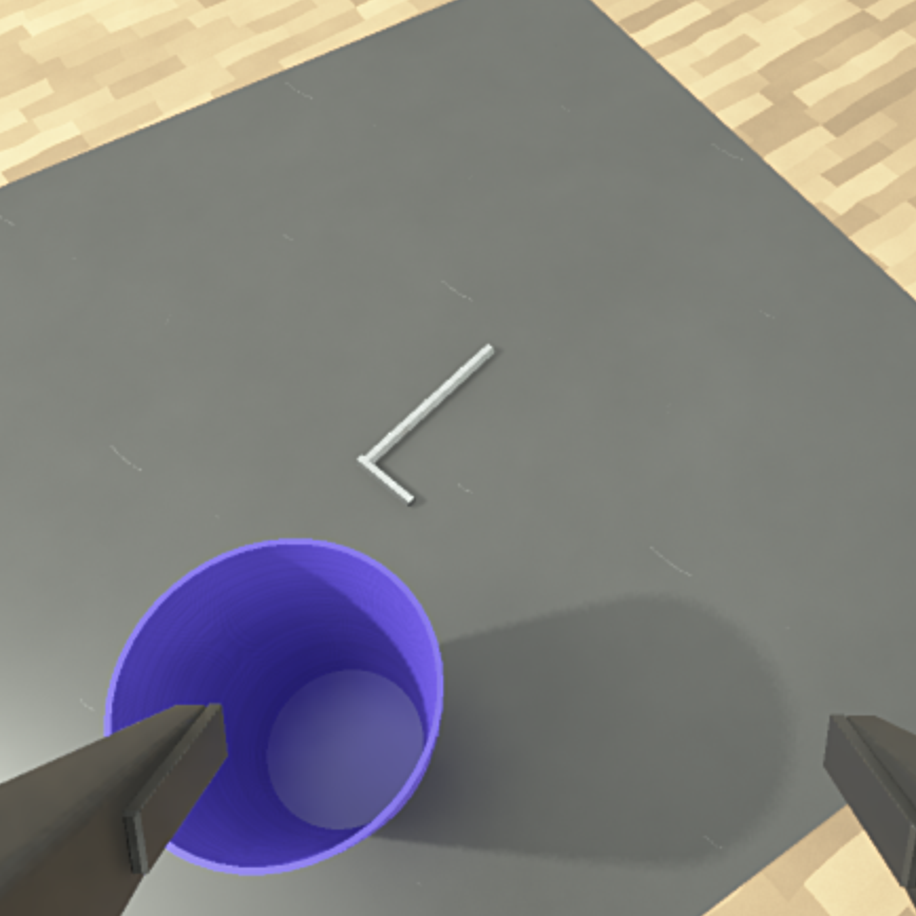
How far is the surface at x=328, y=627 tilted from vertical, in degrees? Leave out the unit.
9
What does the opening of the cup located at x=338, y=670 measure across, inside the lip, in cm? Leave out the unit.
8
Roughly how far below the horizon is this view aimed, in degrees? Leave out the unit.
60
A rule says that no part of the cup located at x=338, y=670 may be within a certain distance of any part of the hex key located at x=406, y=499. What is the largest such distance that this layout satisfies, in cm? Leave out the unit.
6
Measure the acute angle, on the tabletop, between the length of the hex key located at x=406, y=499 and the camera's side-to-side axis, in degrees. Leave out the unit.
47
